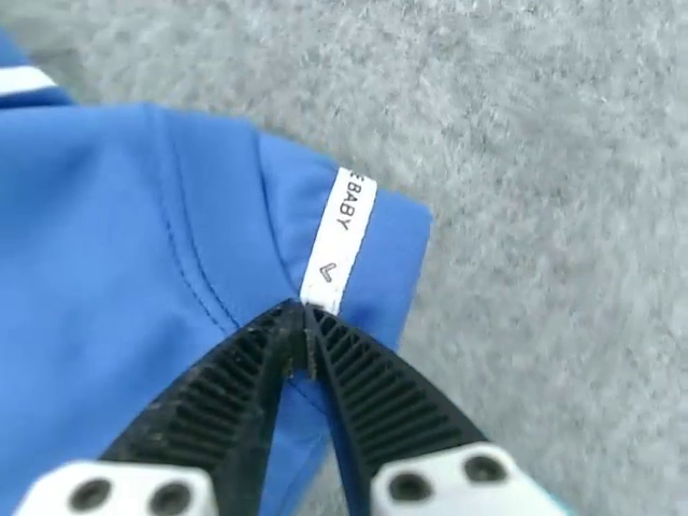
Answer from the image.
Please give distance of the point at (449, 81) from the point at (284, 361).
[a] 2.6 cm
[b] 9.9 cm
[c] 1.3 cm
[d] 5.1 cm
Answer: b
What is the direct line distance between the point at (538, 162) and the point at (605, 305)?
[a] 6.4 cm
[b] 10.6 cm
Answer: a
is the point at (212, 425) closer than 15 cm to the camera
[a] No
[b] Yes
Answer: b
Is the point at (156, 462) located more distant from the camera compared to the point at (605, 305)?
[a] No
[b] Yes
Answer: a
Which object lies further away from the lens, the point at (284, 361) or the point at (395, 100)?
[a] the point at (395, 100)
[b] the point at (284, 361)
Answer: a
